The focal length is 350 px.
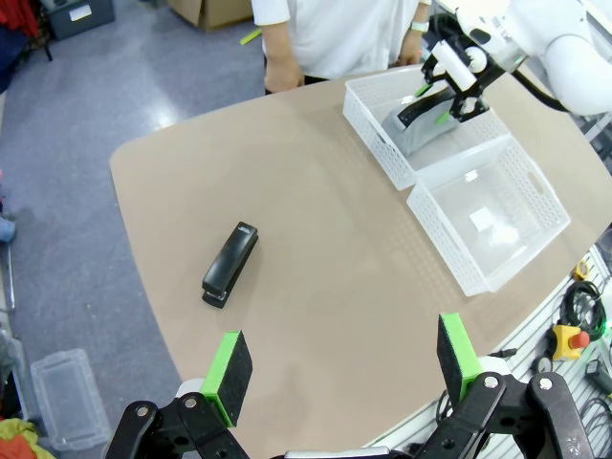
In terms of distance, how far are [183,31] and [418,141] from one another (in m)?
2.17

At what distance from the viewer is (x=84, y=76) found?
5.760 ft

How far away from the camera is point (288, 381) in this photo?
436 millimetres

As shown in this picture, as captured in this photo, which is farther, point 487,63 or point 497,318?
point 497,318

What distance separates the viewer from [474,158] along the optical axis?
585 mm

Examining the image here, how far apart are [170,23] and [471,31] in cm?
240.6

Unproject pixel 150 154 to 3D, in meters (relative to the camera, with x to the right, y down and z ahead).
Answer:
(-0.268, -0.138, 0.540)

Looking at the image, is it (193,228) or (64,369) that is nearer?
(193,228)

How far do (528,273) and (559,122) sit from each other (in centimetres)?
56.3

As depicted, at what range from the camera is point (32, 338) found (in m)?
1.14

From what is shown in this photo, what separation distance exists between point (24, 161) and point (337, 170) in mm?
1898

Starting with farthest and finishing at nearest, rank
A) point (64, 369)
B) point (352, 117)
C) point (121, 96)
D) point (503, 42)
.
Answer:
point (121, 96), point (64, 369), point (352, 117), point (503, 42)

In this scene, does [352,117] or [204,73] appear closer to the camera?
[352,117]

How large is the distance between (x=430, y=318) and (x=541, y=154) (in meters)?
0.55

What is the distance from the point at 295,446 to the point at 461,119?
58.0 centimetres

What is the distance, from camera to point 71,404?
1059 mm

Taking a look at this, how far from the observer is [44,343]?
1.14 m

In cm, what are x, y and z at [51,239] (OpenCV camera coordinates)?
(-121.9, 2.1, 133.1)

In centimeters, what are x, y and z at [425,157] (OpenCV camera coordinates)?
(22.3, -14.8, 62.5)

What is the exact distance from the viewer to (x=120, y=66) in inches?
71.65

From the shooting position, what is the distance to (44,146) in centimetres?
151.5

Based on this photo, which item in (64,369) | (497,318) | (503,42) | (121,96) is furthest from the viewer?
(121,96)

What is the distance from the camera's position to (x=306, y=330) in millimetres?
469
